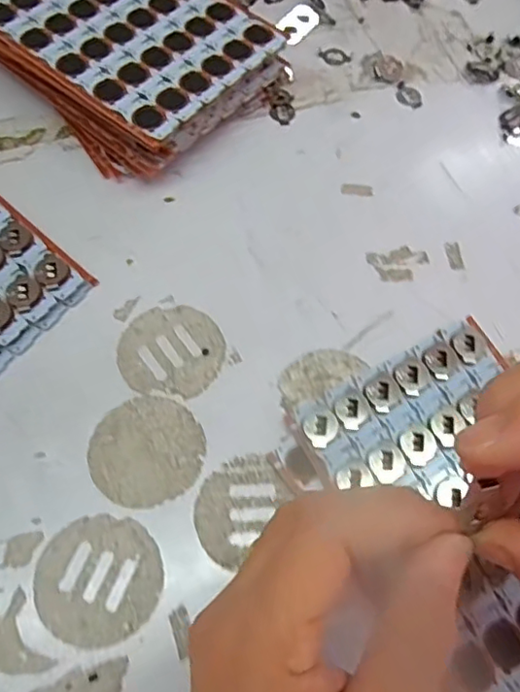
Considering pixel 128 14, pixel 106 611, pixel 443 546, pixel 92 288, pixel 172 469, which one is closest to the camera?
pixel 443 546

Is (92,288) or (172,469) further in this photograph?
(92,288)

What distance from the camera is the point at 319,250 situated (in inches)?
13.31

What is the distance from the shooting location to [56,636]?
0.25 m

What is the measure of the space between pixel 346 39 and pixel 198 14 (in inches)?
4.46

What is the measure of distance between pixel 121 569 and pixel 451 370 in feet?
0.61

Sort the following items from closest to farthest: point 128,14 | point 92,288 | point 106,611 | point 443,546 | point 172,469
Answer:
point 443,546, point 106,611, point 172,469, point 92,288, point 128,14

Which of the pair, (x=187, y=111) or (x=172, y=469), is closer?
(x=172, y=469)

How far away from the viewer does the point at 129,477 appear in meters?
0.28

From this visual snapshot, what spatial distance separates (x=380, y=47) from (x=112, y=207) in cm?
22.4

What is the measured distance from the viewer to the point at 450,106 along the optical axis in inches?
15.30

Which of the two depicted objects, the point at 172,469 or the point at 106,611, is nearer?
the point at 106,611

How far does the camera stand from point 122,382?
0.30 metres

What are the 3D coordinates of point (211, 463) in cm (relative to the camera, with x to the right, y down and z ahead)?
(-2.3, 5.7, 28.3)

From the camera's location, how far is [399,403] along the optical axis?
29.0cm

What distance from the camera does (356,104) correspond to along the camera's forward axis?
1.281 feet

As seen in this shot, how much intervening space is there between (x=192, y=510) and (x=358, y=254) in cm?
16.9

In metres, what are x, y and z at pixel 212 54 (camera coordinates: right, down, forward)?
(-0.028, -0.170, 0.348)

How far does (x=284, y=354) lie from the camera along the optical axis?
12.13 inches

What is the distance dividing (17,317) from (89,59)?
0.516 feet

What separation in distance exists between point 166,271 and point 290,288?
6.9 cm

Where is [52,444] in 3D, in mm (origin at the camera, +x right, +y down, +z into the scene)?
(-100, 48, 284)

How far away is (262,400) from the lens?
11.71 inches
